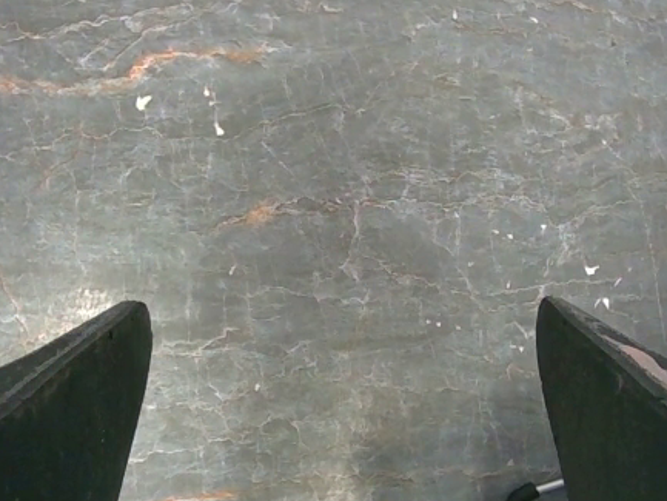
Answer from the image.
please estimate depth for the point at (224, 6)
around 41cm
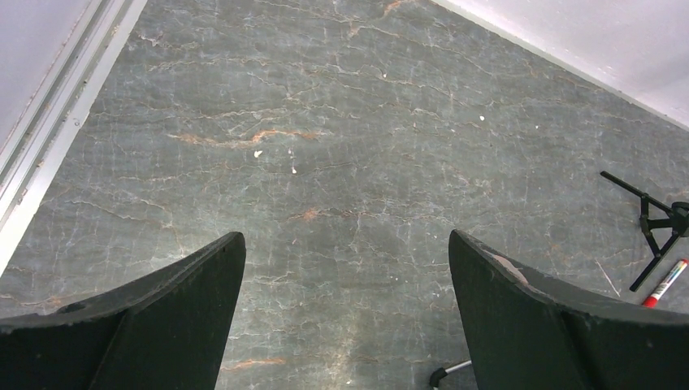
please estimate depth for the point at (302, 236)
around 42cm
